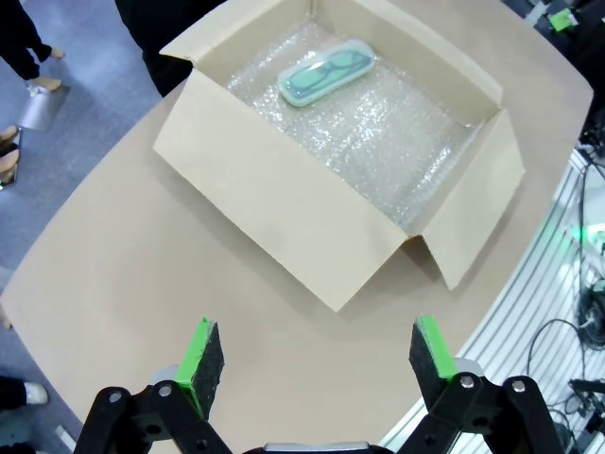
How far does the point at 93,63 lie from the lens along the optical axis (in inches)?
59.69

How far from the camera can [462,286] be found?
0.461 m

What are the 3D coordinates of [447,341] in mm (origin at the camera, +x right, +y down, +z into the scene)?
(209, 157, 445)

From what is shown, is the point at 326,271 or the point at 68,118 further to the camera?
the point at 68,118

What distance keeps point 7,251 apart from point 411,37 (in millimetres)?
1931

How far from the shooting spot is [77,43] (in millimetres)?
1549

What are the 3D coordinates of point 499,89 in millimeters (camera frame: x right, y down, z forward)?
(324, -235, 464)

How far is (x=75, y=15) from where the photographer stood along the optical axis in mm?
1606

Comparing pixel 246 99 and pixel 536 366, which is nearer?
pixel 246 99

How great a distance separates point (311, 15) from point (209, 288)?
47.7 cm

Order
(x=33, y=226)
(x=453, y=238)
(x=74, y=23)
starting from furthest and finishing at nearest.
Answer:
(x=74, y=23), (x=33, y=226), (x=453, y=238)

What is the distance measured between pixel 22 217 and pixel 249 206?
1638 mm

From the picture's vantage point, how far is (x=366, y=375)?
43.3 centimetres

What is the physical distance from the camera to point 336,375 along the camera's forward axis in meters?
0.431

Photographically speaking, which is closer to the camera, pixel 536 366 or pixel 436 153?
pixel 436 153

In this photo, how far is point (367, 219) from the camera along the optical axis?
1.230 ft

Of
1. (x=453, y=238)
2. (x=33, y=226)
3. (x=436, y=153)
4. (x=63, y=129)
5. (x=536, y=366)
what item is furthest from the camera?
(x=63, y=129)

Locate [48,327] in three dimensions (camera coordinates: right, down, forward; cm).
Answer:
(-39.9, 15.0, 42.0)

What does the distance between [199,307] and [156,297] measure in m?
0.065

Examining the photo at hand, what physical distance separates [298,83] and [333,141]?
10.3cm

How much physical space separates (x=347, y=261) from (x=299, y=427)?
23.9 centimetres

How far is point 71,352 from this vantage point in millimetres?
415

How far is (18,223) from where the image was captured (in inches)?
52.04
